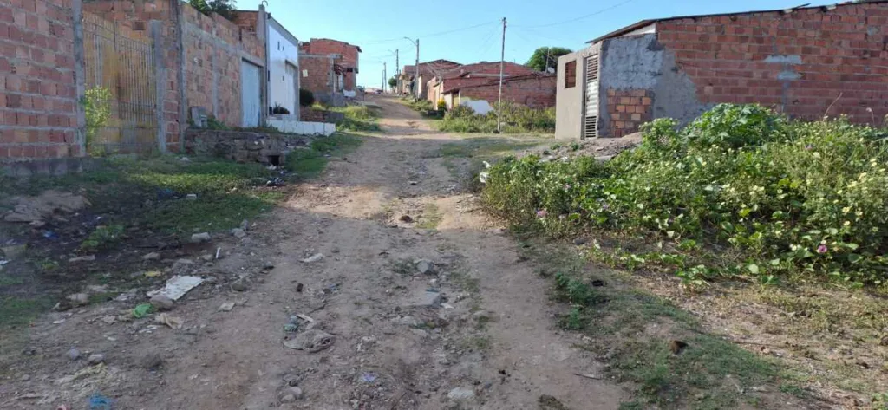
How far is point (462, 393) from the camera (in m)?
2.701
